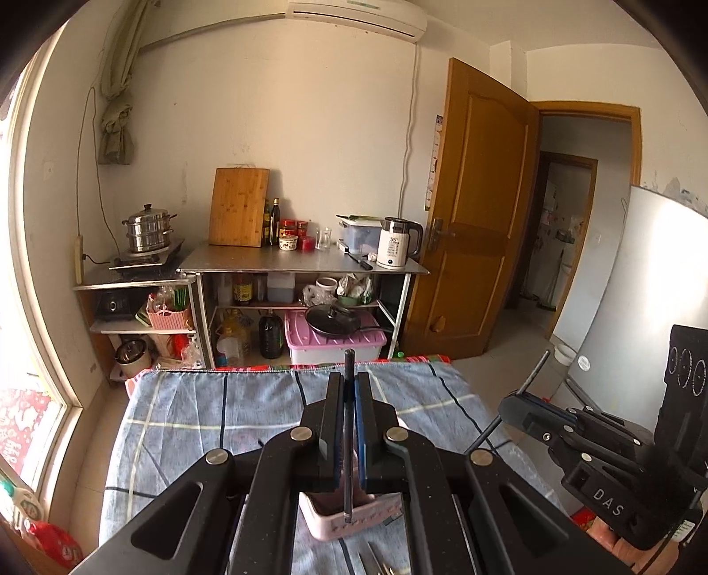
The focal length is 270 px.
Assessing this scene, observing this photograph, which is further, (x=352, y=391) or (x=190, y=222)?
(x=190, y=222)

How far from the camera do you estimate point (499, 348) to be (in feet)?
7.02

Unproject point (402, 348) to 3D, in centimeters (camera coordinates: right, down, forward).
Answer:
(32.9, 24.5, 169.6)

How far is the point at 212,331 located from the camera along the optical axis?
130.9cm

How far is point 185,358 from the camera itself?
51.88 inches

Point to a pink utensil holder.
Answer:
[354,524]

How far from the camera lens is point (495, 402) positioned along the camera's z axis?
60.06 inches

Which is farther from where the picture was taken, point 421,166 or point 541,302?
point 541,302

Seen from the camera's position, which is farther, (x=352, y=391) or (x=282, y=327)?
(x=282, y=327)

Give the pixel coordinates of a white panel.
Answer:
(620,288)

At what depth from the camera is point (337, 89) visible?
1.19 meters

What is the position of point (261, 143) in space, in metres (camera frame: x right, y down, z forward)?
(-0.495, -0.921, 1.241)

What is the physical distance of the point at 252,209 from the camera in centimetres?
134.1

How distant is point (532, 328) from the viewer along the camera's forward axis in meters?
2.60

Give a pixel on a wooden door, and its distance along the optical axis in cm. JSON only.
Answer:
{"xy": [478, 212], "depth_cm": 138.7}

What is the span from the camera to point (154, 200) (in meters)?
1.18

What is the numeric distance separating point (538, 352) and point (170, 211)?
3.15m

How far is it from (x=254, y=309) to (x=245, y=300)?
10.6cm

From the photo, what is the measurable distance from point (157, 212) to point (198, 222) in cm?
33.3

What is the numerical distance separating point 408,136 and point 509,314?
2373 mm

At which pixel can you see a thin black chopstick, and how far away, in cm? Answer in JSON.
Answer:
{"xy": [349, 361], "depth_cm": 12.5}
